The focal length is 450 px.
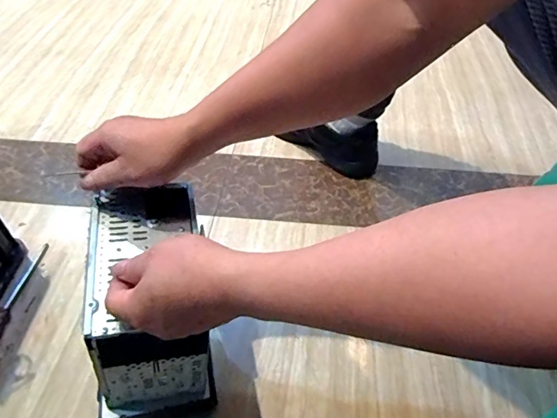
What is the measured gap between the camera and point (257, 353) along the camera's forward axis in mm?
577

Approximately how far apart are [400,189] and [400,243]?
1.768 ft

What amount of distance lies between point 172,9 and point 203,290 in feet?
3.763

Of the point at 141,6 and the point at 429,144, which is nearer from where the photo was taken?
the point at 429,144

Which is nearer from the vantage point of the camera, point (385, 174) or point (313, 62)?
point (313, 62)

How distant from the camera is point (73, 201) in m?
0.770

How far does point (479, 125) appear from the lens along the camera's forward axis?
0.881 m

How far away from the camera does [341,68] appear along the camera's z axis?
359 millimetres

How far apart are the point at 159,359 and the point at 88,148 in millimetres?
216

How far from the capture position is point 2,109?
94.8 centimetres

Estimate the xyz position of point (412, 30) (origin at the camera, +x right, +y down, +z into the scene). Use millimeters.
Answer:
(102, -136, 336)

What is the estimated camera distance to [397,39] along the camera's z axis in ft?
1.123

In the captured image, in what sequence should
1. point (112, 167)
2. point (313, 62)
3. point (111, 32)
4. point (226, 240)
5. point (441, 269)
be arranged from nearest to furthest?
point (441, 269) → point (313, 62) → point (112, 167) → point (226, 240) → point (111, 32)

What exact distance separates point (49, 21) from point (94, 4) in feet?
0.449

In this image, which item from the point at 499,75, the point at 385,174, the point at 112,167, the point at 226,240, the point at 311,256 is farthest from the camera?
the point at 499,75

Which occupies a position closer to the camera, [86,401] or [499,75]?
[86,401]

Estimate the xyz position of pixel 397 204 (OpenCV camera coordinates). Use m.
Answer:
(0.198, -0.007, 0.737)

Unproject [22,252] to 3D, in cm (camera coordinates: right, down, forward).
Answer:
(-38.5, 6.6, 69.9)

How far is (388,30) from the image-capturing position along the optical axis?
340 millimetres

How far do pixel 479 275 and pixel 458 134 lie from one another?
72.8 cm

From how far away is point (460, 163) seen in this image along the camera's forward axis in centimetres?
80.4

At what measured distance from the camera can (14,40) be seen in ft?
3.770

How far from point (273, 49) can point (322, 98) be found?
6.3cm
